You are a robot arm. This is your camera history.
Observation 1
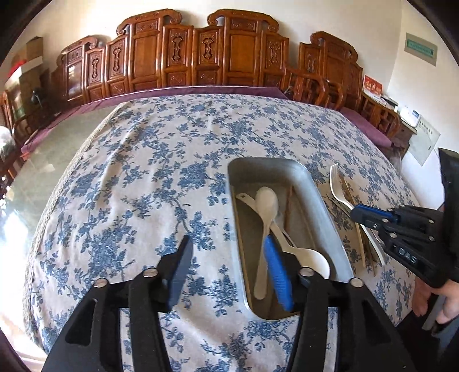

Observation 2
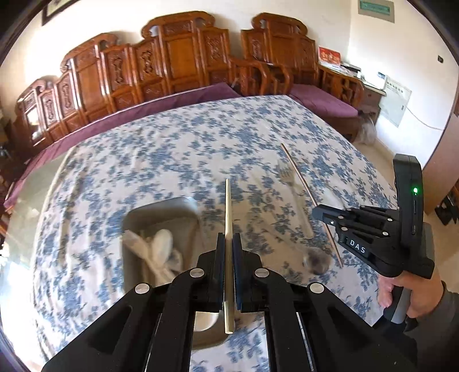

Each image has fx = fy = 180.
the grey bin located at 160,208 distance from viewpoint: 10.4 in.
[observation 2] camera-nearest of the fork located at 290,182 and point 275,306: Point 275,306.
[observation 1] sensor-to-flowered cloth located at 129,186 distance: 10.6 in.
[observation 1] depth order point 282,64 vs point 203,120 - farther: Point 282,64.
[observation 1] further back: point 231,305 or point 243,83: Point 243,83.
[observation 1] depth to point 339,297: 2.3 in.
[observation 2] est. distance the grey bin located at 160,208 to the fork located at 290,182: 9.8 in.
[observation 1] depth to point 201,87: 40.3 in.
